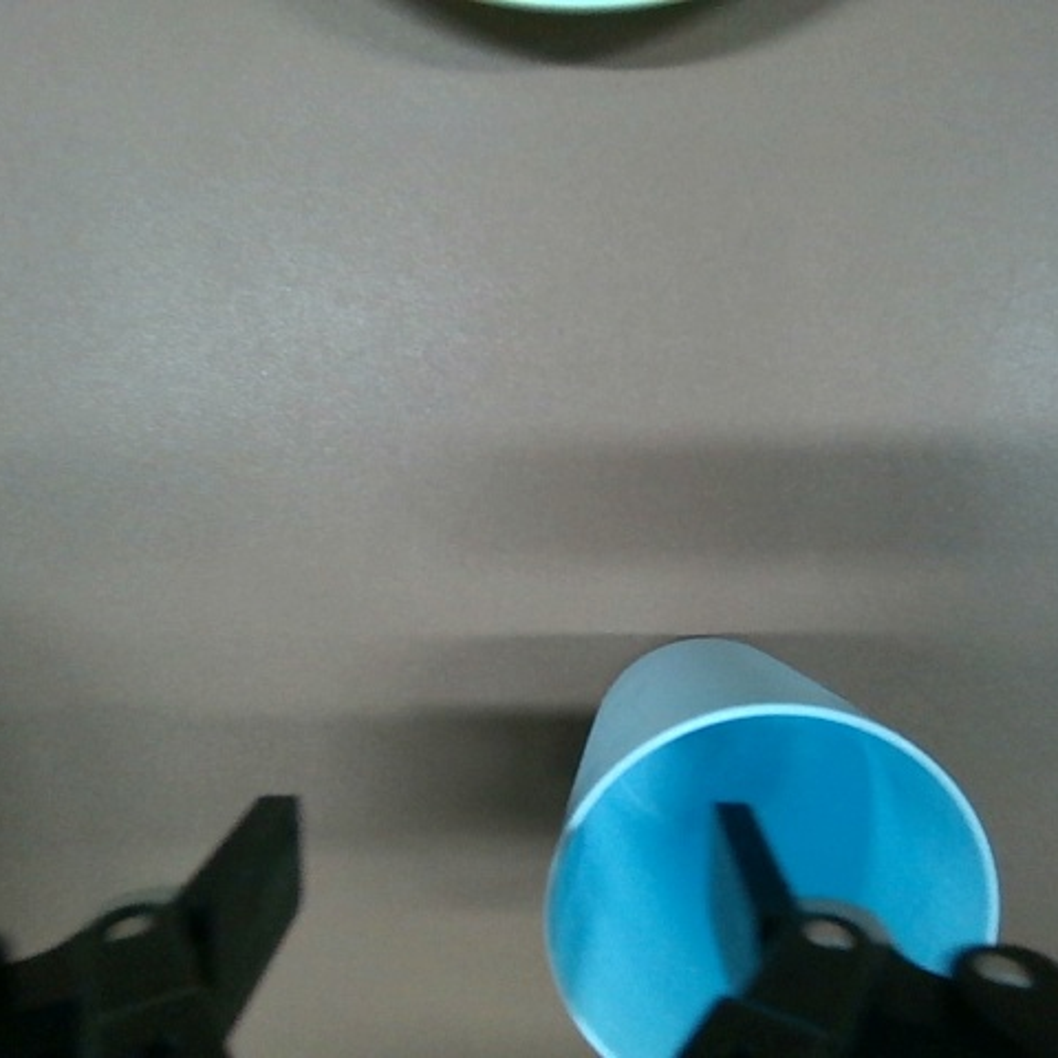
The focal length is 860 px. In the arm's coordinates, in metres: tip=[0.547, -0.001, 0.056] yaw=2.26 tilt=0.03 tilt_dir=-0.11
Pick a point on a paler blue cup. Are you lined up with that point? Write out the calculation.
Paler blue cup: pixel (706, 721)
Going straight down, the gripper lands at: (523, 747)
Error right in the picture ≈ 0.037 m
Error up in the picture ≈ 0.033 m
Picture right, in the arm's axes = (cos(yaw), sin(yaw)) = (cos(2.26), sin(2.26)) = (-0.636, 0.772)
Picture up, in the arm's axes = (-sin(yaw), cos(yaw)) = (-0.772, -0.636)
Move = error right × picture right + error up × picture up = 0.037 × (-0.636, 0.772) + 0.033 × (-0.772, -0.636) = (-0.049, 0.008) m
New position = tip + move = (0.547, -0.001) + (-0.049, 0.008) = (0.498, 0.007) m
Distance to move = √((-0.049)² + 0.008²) = 0.050 m
Lined up (within 0.02 m)? 0.050 ≥ 0.02, so no
